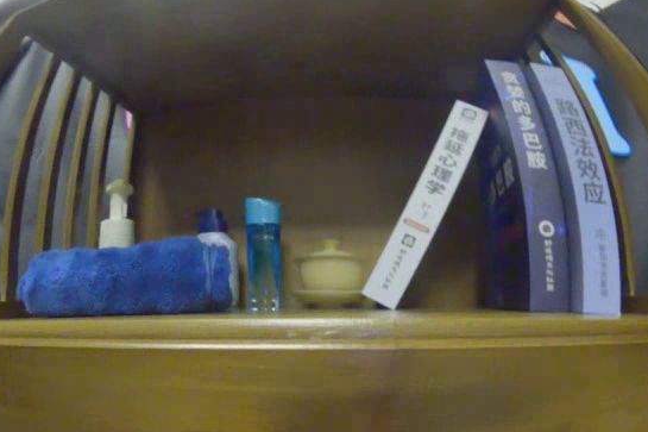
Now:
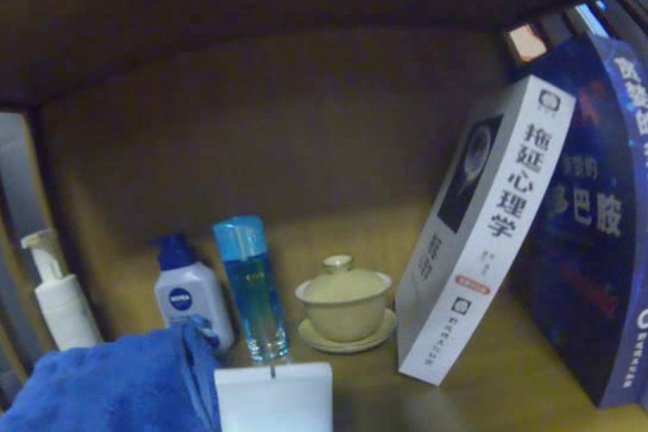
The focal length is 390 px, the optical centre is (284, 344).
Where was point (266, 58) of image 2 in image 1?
[308, 114]
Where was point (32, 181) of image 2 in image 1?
[123, 163]
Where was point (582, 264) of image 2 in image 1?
[505, 223]
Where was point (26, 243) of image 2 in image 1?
[109, 188]
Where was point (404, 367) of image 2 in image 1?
[366, 290]
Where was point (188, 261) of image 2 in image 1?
[220, 231]
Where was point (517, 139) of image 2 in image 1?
[445, 136]
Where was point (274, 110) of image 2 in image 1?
[306, 148]
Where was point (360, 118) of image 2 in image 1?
[365, 161]
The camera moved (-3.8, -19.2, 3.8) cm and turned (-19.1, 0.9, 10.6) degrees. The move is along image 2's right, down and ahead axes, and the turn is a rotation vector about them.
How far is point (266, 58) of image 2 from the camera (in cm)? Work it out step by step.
In image 1: (308, 114)
Lens distortion: too large to triangulate
Estimated depth ≈ 28.3 cm
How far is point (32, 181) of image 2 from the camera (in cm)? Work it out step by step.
In image 1: (123, 163)
Lens distortion: too large to triangulate
Estimated depth ≈ 31.6 cm
